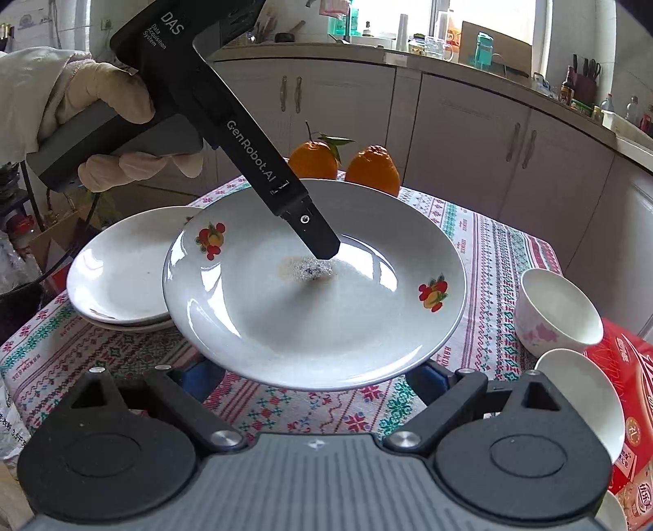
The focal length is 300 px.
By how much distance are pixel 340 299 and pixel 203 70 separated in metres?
0.141

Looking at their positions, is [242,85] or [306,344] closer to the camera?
[306,344]

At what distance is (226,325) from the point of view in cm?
15.0

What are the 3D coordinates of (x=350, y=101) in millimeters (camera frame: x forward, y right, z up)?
(926, 121, 624)

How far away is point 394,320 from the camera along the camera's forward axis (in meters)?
0.159

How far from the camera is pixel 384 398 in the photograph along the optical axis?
20.8 centimetres

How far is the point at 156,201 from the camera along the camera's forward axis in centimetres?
157.5

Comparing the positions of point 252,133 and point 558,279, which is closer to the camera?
point 252,133

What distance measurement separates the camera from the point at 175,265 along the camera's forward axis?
0.486 feet

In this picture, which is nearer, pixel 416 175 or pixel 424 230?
pixel 424 230

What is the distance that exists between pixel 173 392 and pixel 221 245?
0.406ft

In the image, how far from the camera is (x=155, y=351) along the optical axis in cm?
22.0

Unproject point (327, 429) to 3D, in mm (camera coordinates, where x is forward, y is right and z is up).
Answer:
(187, 8, -99)

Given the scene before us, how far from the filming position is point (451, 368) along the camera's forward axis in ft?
0.757

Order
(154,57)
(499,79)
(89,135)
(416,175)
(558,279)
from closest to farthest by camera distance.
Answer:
(154,57) → (89,135) → (558,279) → (499,79) → (416,175)

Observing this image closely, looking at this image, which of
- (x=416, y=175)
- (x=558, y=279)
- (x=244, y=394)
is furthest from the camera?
(x=416, y=175)

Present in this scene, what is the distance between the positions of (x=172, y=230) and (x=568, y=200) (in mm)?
1188

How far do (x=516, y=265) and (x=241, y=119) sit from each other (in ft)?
1.331

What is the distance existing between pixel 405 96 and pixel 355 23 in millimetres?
712

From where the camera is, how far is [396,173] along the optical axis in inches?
15.54

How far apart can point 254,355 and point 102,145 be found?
15.6 cm

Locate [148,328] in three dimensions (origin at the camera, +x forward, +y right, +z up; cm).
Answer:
(19.8, -12.3, -3.5)

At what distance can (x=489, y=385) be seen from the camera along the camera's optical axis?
81mm
